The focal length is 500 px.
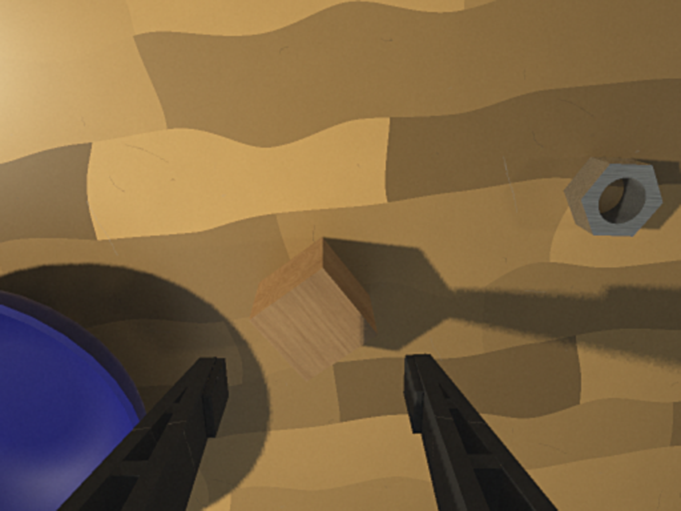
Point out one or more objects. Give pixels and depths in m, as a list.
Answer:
- nut (631, 201): 0.182 m

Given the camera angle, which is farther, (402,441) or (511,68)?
(402,441)

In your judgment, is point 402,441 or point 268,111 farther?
point 402,441

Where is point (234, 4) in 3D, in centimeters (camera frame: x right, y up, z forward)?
(-3.4, 8.0, 16.0)

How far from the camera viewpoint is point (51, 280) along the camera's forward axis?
191mm

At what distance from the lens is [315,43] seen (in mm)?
165

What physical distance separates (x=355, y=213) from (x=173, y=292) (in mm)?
77

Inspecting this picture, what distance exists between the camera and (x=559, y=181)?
185mm

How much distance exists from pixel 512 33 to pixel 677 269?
0.380 ft

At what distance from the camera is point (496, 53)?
0.169m

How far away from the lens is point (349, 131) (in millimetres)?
176

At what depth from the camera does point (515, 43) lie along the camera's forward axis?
168 millimetres

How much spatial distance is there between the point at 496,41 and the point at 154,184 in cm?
12.8

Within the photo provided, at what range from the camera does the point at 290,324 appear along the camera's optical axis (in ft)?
0.548

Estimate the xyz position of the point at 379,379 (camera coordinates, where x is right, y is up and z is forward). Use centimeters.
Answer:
(1.7, -5.3, 21.3)

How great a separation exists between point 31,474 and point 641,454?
275mm

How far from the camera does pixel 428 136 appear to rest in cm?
17.7

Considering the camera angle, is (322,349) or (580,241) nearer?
(322,349)
